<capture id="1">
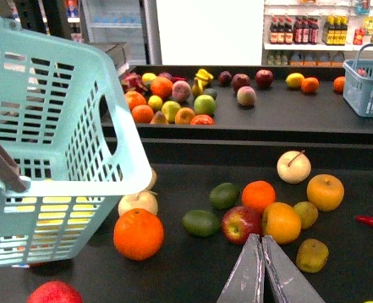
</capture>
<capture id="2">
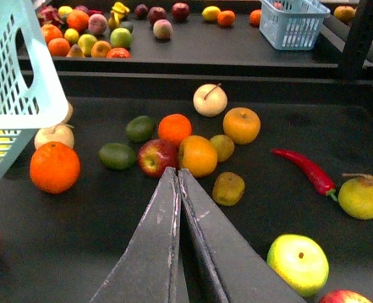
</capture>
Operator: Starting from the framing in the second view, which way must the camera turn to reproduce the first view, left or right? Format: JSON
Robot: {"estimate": "left"}
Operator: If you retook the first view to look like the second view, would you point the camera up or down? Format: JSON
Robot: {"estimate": "down"}
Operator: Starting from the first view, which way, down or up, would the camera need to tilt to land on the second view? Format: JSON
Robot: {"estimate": "down"}
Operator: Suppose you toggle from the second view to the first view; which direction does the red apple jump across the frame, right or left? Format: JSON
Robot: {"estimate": "right"}
